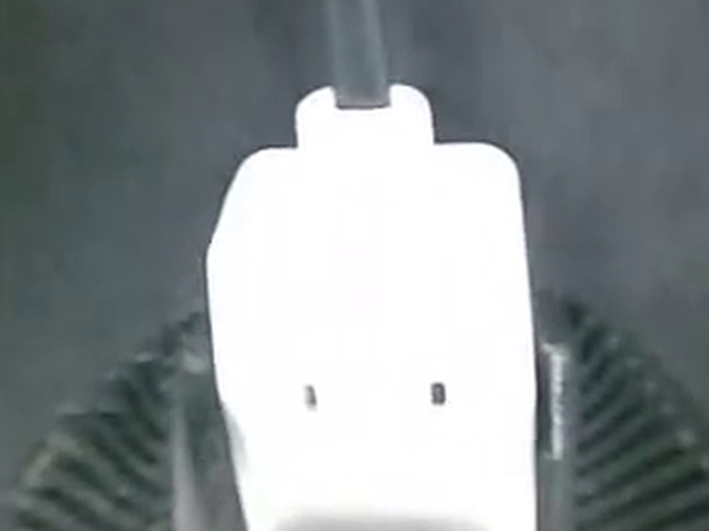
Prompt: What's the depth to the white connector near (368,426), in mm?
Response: 116 millimetres

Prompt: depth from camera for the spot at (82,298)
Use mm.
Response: 159 millimetres

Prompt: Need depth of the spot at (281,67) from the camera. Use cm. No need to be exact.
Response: 14 centimetres

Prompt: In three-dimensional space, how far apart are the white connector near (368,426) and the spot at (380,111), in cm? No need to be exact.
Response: 3 centimetres

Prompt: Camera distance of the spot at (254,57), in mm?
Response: 136 millimetres

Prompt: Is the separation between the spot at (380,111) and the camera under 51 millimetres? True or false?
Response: false

